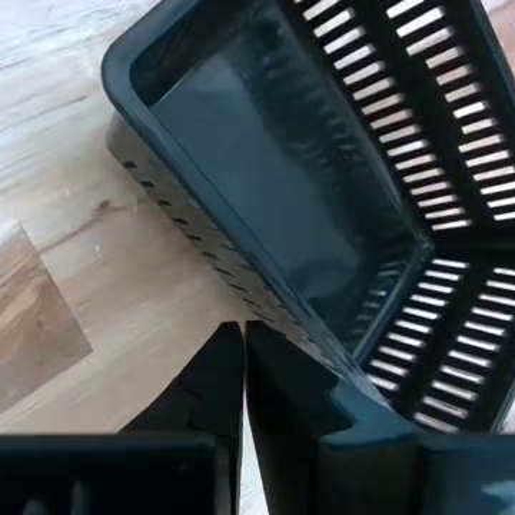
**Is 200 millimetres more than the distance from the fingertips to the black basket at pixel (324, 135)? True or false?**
True.

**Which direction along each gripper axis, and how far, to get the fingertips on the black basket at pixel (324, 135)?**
Right by 37 millimetres; up by 41 millimetres; forward by 85 millimetres.

